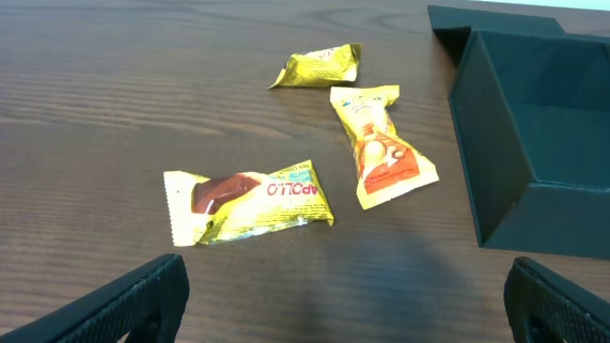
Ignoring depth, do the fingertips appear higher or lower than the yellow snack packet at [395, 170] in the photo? The fingertips are lower in the photo.
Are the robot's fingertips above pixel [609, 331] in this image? Yes.
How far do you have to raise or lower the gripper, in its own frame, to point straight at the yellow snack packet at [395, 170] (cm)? Go 6.2cm down.
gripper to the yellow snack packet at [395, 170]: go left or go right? The answer is right.
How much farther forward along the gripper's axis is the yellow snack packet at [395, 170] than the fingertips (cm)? Approx. 16.9cm.
